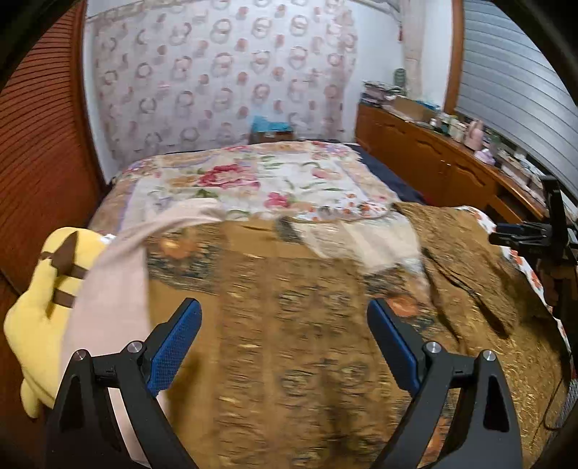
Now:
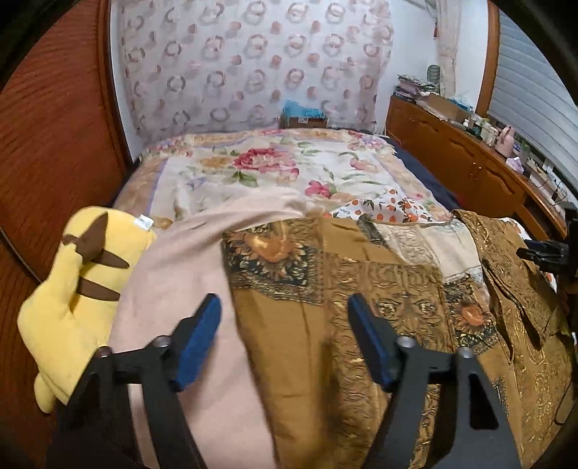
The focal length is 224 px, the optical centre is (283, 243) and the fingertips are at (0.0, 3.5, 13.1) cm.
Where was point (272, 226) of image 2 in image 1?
[184, 231]
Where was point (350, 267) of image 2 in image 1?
[253, 263]
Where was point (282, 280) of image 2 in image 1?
[185, 274]
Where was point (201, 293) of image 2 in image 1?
[128, 290]
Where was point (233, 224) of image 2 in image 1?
[154, 231]
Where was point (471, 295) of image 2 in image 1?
[401, 285]
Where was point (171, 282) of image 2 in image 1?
[108, 282]
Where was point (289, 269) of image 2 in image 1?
[192, 265]
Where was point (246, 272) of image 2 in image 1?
[154, 267]
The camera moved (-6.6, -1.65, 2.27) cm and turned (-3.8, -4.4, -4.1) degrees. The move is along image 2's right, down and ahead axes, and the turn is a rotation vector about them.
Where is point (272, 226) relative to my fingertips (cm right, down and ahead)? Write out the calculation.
In image 1: (184, 231)
Lens distortion: too large to triangulate
Estimated depth: about 17.1 cm
Right of the camera = (x - centre x) * depth / focal length = (272 - 283) * 17.1 / 224 = -0.8 cm
Down from the camera = (y - centre y) * depth / focal length = (226 - 243) * 17.1 / 224 = -1.3 cm
Offset = (right, down, depth) - fingertips = (-0.8, -1.3, 17.1) - (0.0, 3.5, 13.1) = (-0.8, -4.8, 4.0) cm
Between the fingers? no
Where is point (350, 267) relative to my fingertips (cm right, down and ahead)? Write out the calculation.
In image 1: (253, 263)
Lens distortion: small
With the camera's turn undone = (253, 263) rotated by (3.8, 4.4, 4.1) degrees = (270, 246)
Disparity in x = 270 - 350 = -80 px
Pixels from centre = 270 - 283 = -13 px
Depth = (focal length * move right - pixels from centre * move ahead) / disparity = (224 * (-6.6) - (-13) * 2.27) / (-80) = (-1478.4 - (-29.51)) / (-80) = -1448.89 / (-80) = 18.1 cm
Right of the camera: about 5.6 cm
Down from the camera: about 2.1 cm
Offset = (right, down, depth) - fingertips = (5.6, 2.1, 18.1) - (0.0, 3.5, 13.1) = (5.6, -1.4, 5.0) cm
Between the fingers? no
